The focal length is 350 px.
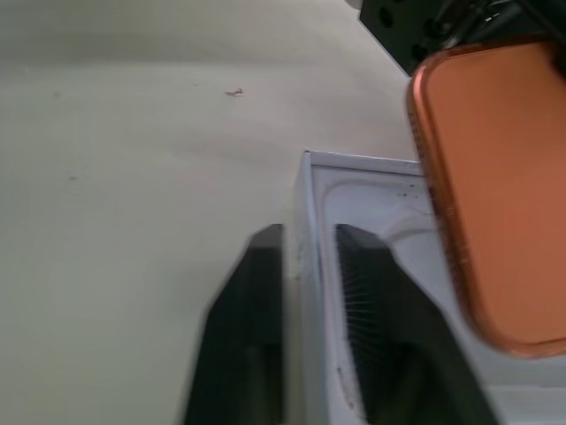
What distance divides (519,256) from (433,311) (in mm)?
26

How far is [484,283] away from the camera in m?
0.07

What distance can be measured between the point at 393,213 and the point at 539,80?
58mm

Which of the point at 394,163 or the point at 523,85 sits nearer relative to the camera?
the point at 523,85

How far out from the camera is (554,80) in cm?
8.5

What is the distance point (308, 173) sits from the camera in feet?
0.39

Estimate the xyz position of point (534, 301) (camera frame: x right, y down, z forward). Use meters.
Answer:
(0.053, 0.019, 0.072)

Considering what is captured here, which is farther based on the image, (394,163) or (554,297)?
(394,163)

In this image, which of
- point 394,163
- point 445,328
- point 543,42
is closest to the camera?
point 445,328

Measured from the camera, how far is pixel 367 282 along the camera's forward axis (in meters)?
0.07

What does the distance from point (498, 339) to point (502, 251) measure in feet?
0.06

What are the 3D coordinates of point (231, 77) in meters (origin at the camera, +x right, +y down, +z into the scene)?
(-0.024, -0.069, 0.178)

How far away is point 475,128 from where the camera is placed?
0.08m

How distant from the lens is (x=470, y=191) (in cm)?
7.6

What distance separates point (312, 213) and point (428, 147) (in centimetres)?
4.1

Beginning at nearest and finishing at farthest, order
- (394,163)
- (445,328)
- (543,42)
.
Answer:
(445,328)
(543,42)
(394,163)

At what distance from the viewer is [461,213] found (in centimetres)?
7.5

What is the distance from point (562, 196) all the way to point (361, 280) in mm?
51

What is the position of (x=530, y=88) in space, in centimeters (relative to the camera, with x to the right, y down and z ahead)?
(6.2, -3.0, 8.4)

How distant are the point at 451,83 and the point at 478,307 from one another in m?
0.05

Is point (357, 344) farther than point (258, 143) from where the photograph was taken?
No

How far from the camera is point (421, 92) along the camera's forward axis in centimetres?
8.0

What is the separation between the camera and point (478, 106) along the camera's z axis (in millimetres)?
82
